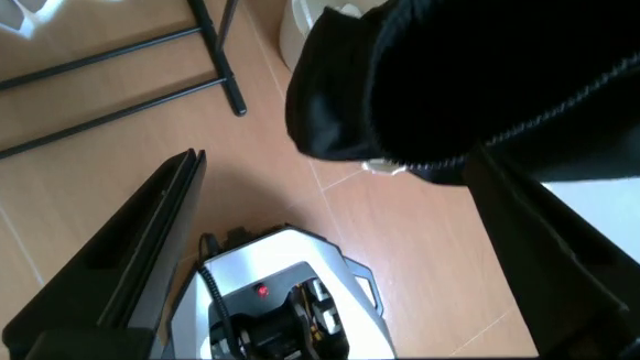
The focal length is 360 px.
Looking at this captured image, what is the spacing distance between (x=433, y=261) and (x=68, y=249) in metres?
1.153

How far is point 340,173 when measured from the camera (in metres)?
1.199

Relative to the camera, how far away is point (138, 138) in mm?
988

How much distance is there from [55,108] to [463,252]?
1389 mm

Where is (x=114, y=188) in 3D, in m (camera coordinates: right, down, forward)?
(-0.567, 0.024, 0.967)

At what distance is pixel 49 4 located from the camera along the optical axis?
90.7cm

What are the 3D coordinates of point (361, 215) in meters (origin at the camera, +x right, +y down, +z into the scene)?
(0.139, 0.118, 1.224)

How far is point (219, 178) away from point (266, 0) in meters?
0.584

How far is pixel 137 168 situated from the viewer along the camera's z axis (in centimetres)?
98.8

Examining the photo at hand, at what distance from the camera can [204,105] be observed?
41.44 inches

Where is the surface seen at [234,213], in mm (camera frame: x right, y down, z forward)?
(-261, 99, 1081)

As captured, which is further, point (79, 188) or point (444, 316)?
point (444, 316)

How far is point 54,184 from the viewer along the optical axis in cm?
91.6

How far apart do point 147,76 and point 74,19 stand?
0.750 feet

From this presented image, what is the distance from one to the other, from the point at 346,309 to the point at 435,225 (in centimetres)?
50.7

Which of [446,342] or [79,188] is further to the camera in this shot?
[446,342]

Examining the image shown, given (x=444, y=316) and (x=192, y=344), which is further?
(x=444, y=316)

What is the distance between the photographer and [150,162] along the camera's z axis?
1001 millimetres

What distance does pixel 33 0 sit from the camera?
0.817m

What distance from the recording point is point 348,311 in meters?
1.010

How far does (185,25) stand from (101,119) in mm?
360
